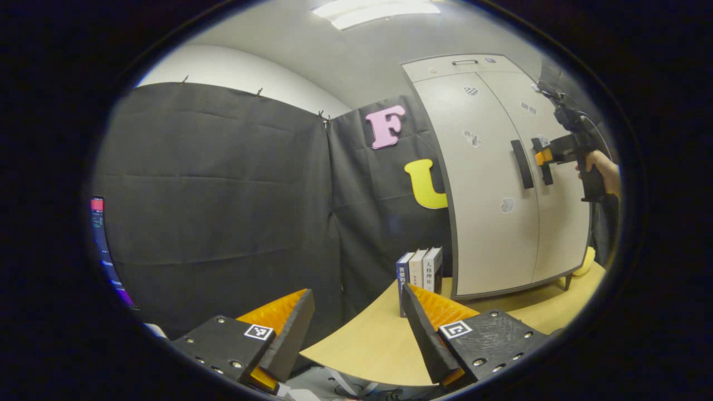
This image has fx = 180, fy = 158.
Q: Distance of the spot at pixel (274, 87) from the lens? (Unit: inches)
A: 53.8
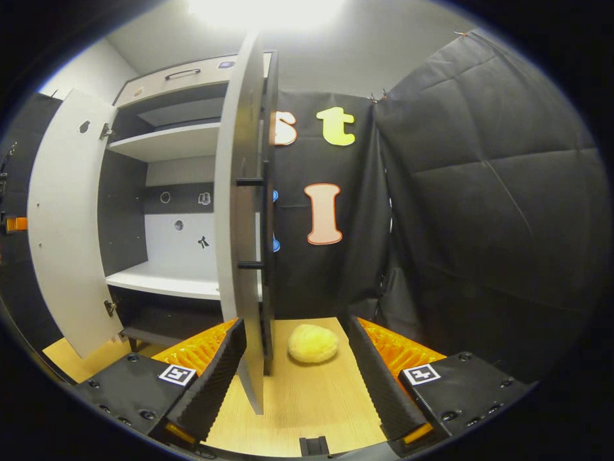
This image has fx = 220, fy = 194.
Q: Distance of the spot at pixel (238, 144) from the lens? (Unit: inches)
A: 6.4
